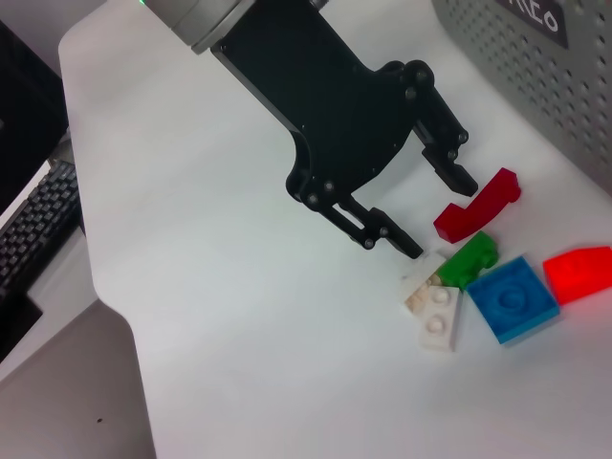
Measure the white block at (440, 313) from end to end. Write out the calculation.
True size ≈ 3.2 cm
Edge pixels: (435, 349), (444, 287)
Size in the image = √((444 - 435)² + (349 - 287)²) = 63 px
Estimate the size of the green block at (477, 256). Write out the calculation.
True size ≈ 3.3 cm
Edge pixels: (446, 285), (494, 241)
Size in the image = √((494 - 446)² + (285 - 241)²) = 65 px
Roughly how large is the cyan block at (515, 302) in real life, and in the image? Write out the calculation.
True size ≈ 3.2 cm
Edge pixels: (495, 271), (532, 328)
Size in the image = √((532 - 495)² + (328 - 271)²) = 68 px
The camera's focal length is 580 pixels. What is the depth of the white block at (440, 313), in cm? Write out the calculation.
Distance from the camera = focal length × true size / size in the image = 580 × 3.2 / 63 = 29.5 cm
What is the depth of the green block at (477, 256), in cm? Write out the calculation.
Distance from the camera = focal length × true size / size in the image = 580 × 3.3 / 65 = 29.4 cm
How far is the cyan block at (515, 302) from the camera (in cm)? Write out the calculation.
Distance from the camera = focal length × true size / size in the image = 580 × 3.2 / 68 = 27.3 cm
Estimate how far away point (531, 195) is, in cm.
31.3
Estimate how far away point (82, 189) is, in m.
0.50
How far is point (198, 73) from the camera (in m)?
0.51
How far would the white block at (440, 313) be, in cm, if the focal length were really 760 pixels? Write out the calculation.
Distance from the camera = focal length × true size / size in the image = 760 × 3.2 / 63 = 38.6 cm
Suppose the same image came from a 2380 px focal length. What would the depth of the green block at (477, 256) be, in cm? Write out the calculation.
Distance from the camera = focal length × true size / size in the image = 2380 × 3.3 / 65 = 120.8 cm
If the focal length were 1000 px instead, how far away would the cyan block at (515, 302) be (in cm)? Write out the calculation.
Distance from the camera = focal length × true size / size in the image = 1000 × 3.2 / 68 = 47.1 cm
